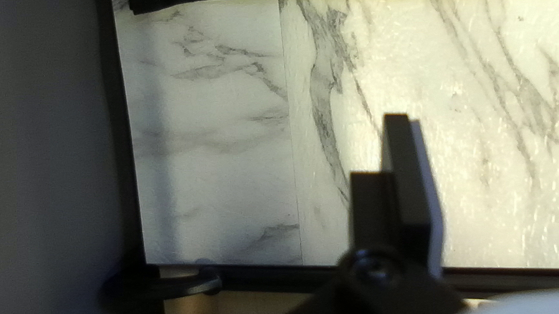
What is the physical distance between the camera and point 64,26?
1.936ft

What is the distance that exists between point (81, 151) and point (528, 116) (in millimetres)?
388

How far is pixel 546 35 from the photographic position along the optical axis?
511mm

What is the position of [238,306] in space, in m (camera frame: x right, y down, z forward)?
(-0.038, 0.143, 0.647)

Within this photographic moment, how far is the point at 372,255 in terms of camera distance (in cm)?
10.4

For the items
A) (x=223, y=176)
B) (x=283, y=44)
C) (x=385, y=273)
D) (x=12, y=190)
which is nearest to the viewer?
(x=385, y=273)

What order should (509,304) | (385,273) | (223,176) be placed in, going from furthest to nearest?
(223,176) → (385,273) → (509,304)

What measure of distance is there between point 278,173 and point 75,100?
190mm

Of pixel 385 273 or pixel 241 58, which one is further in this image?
pixel 241 58

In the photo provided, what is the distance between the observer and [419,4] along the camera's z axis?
0.54 meters

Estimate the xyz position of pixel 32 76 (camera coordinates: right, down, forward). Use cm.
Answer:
(-19.8, -6.5, 55.5)

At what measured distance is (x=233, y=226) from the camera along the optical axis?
629 millimetres

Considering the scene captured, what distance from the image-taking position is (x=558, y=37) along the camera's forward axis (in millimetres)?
509

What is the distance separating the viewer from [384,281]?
0.325 feet

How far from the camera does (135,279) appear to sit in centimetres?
65.1

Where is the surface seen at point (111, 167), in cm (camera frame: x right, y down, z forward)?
(-15.9, 1.0, 65.2)

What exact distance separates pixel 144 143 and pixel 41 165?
0.326 ft

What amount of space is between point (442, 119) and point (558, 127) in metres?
0.09

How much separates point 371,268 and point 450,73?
46.4cm

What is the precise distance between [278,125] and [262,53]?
2.56 inches

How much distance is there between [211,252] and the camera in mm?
642

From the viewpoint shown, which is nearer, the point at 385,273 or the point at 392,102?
the point at 385,273

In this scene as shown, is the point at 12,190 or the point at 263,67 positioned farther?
the point at 263,67
